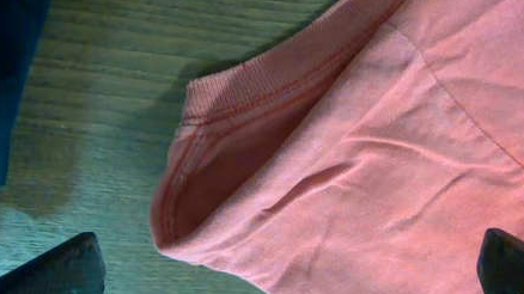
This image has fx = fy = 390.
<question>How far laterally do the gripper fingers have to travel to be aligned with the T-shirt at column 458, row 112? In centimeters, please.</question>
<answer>7.1 cm right</answer>
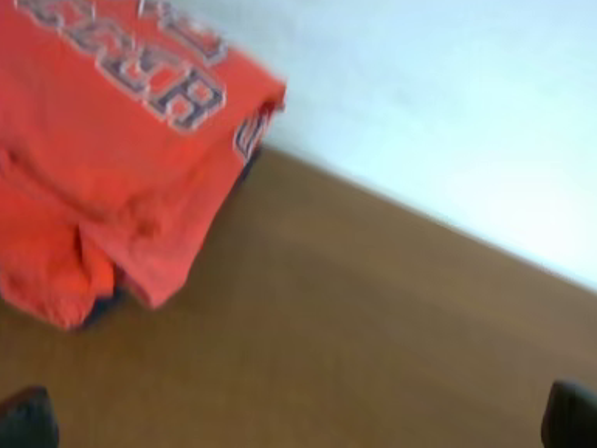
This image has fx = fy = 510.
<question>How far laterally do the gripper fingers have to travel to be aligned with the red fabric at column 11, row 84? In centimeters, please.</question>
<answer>16.5 cm left</answer>
